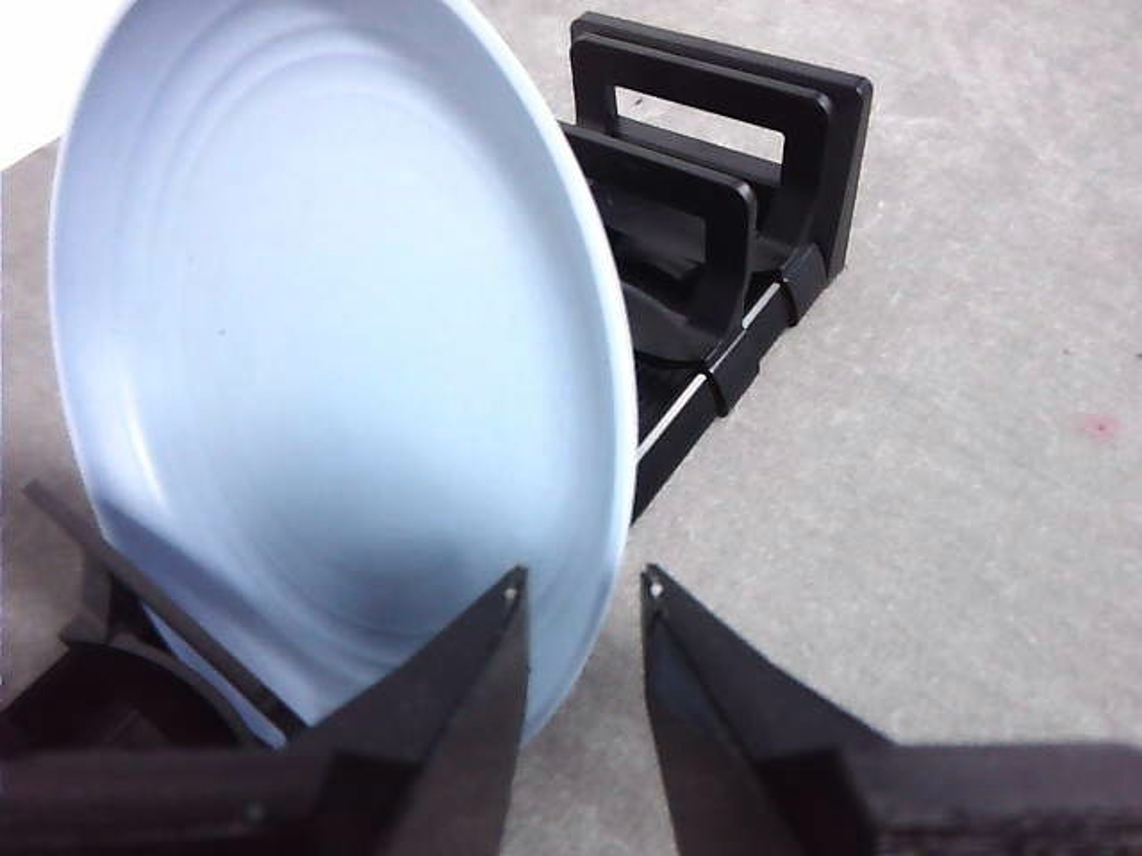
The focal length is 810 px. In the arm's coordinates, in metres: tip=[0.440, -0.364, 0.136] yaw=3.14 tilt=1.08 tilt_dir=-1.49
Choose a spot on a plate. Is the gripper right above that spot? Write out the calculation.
Plate: pixel (347, 364)
Spot straight below the gripper: (591, 616)
Offset right in the image ≈ -0.057 m
Offset up in the image ≈ 0.070 m
Image right, in the arm's axes = (cos(yaw), sin(yaw)) = (cos(3.14), sin(3.14)) = (-1.000, 0.002)
Image up, in the arm's axes = (-sin(yaw), cos(yaw)) = (-0.002, -1.000)
Move = offset right × image right + offset up × image up = -0.057 × (-1.000, 0.002) + 0.070 × (-0.002, -1.000) = (0.057, -0.070) m
Goal = tip + move = (0.440, -0.364) + (0.057, -0.070) = (0.497, -0.434) m
Length of the move = √(0.057² + (-0.070)²) = 0.090 m
Lined up (within 0.02 m)? 0.090 ≥ 0.02, so no
